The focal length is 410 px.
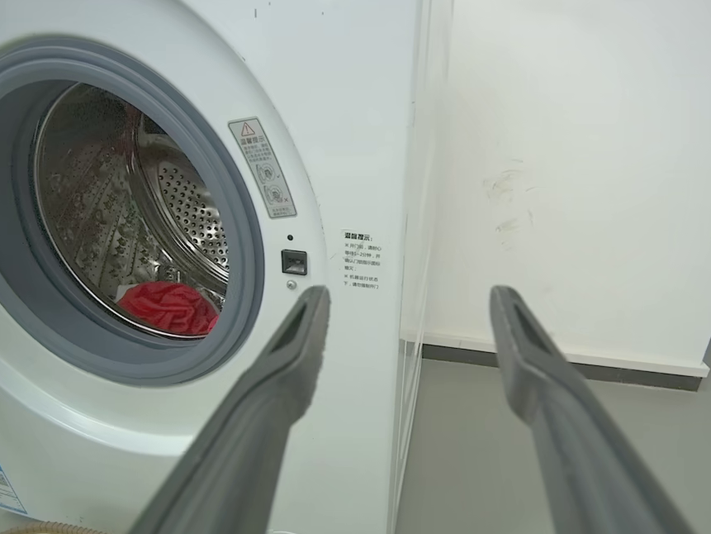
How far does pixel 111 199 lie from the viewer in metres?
0.740

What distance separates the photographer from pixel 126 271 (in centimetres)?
74.6

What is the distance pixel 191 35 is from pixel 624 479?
0.371 m

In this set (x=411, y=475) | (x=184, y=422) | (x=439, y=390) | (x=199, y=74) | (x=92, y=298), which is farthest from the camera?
(x=439, y=390)

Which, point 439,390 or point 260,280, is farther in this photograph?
point 439,390

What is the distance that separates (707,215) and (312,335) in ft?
3.279

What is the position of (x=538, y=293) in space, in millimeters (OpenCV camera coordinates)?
(430, 63, 911)

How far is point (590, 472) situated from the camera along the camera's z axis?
0.198ft

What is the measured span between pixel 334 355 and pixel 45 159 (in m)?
0.435

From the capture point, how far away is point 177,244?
785 millimetres

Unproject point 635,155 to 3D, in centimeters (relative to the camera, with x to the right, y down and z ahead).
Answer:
(56.7, -22.8, 76.2)

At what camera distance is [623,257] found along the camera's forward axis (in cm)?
83.0

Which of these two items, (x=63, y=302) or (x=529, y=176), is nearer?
(x=63, y=302)

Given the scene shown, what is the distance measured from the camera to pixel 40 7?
343 millimetres

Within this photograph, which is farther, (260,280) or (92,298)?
(92,298)

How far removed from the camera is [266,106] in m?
0.322

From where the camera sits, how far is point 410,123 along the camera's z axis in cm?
28.7

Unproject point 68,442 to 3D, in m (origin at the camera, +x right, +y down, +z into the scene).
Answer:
(-0.350, 0.215, 0.519)

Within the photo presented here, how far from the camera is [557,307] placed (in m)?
0.909

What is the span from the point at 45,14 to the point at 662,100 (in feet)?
3.046

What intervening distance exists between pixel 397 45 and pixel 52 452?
62.3cm

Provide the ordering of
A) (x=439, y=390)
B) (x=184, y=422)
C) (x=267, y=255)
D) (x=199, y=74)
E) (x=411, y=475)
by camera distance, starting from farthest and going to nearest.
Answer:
(x=439, y=390) > (x=411, y=475) > (x=184, y=422) > (x=267, y=255) > (x=199, y=74)

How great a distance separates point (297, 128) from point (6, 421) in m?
0.545
